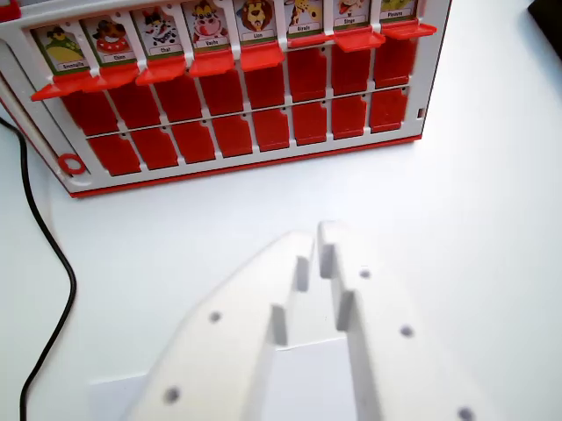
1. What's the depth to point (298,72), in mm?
Point (298,72) sits 215 millimeters from the camera.
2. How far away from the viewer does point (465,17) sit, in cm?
The distance from the camera to point (465,17) is 28.9 centimeters.
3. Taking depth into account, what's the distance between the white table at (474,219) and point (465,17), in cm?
The Euclidean distance from the white table at (474,219) to point (465,17) measures 19.5 centimeters.
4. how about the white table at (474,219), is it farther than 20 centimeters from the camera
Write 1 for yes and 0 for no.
1
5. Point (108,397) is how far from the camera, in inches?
Measured from the camera, point (108,397) is 9.4 inches away.
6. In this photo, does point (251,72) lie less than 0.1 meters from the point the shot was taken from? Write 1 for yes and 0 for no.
0
